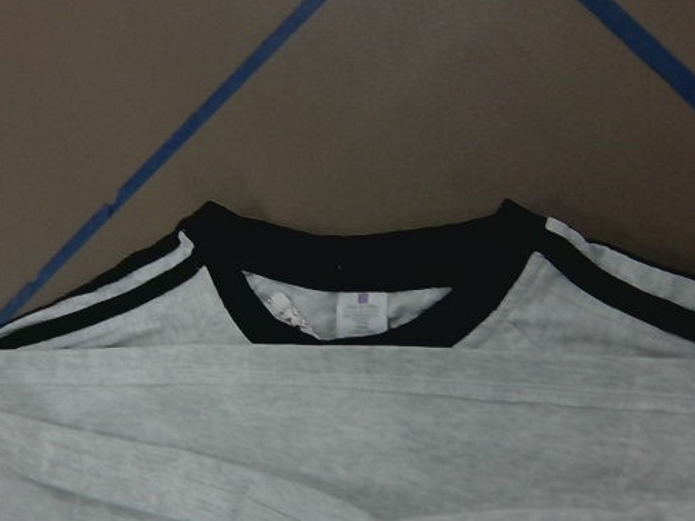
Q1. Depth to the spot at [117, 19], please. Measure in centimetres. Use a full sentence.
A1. From where the picture was taken, the spot at [117, 19] is about 39.9 cm away.

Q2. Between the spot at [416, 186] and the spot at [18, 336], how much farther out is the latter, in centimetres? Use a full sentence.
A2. How much farther the spot at [18, 336] is than the spot at [416, 186] from the camera: 7.1 cm.

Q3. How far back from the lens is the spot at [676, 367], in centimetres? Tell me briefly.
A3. The depth of the spot at [676, 367] is 26.3 cm.

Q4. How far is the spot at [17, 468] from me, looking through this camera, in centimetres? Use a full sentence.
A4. The distance between the lens and the spot at [17, 468] is 38.1 cm.

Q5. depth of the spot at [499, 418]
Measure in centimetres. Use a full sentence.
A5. Looking through the camera, the spot at [499, 418] is about 28.4 cm away.

